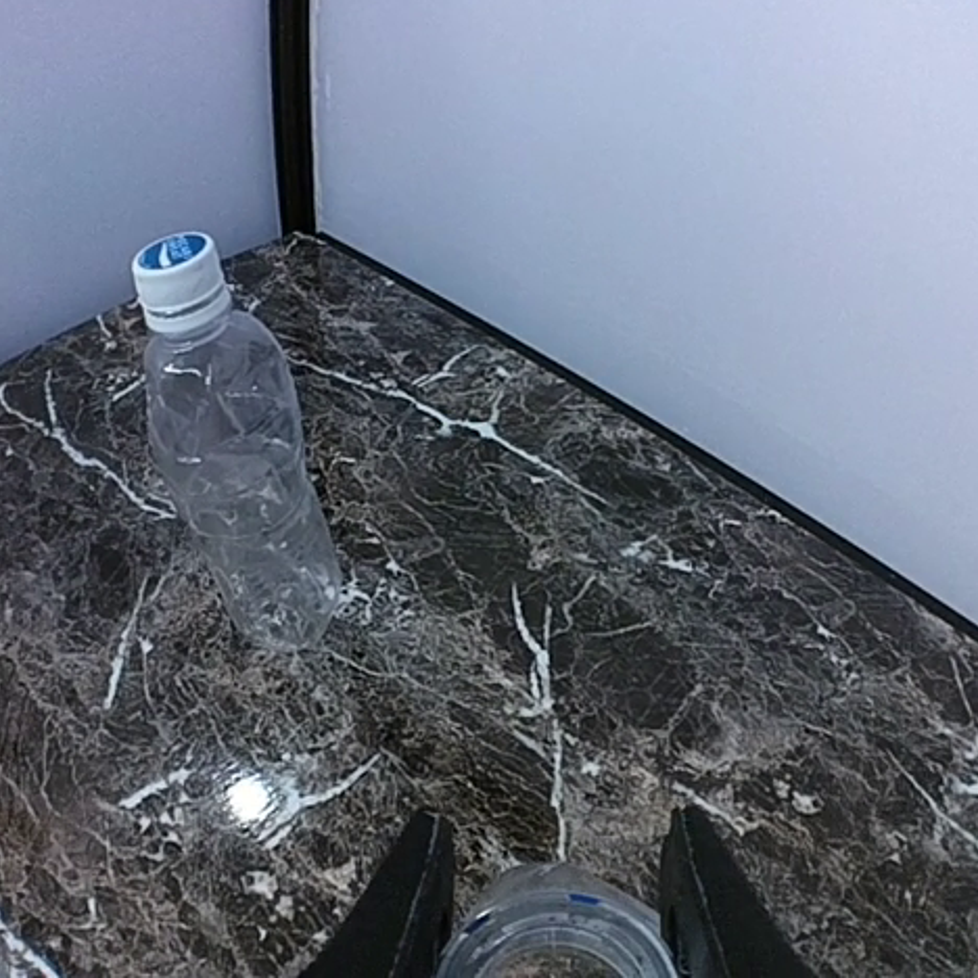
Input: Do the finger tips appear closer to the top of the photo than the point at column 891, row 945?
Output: Yes.
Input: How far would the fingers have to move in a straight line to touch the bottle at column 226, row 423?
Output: 20.0 centimeters.
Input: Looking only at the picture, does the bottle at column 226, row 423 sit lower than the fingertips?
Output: No.
